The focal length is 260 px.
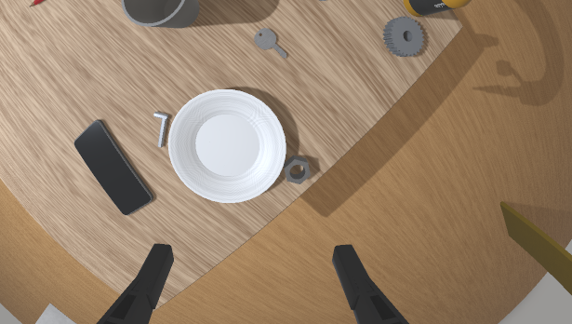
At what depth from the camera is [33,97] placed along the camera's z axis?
273 mm

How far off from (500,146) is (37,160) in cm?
206.3

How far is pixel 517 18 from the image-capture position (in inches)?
38.96

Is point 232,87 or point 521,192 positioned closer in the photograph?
point 232,87

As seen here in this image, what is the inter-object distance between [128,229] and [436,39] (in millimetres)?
573

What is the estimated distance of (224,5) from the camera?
27.3cm

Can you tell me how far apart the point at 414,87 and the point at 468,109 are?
0.401 meters

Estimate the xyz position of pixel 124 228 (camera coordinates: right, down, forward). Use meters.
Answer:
(-0.271, 0.118, 0.370)

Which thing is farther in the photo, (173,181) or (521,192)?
(521,192)

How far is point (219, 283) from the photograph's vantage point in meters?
1.399

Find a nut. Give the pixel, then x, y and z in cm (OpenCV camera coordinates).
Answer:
(300, 175), at (2.0, 1.8, 35.2)

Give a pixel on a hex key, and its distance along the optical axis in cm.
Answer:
(163, 127), 31.3 cm

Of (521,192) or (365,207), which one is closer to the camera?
(365,207)

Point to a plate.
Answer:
(227, 145)

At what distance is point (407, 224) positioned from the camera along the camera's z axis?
1.369 metres

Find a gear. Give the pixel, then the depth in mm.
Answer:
[396,36], 284 mm

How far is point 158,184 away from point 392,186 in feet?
3.878

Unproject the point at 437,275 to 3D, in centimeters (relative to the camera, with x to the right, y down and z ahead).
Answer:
(114.0, 84.3, 159.0)

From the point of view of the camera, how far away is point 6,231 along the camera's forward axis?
46.42 inches

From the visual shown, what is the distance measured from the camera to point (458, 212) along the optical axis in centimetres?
139.7

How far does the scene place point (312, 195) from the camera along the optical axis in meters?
1.235
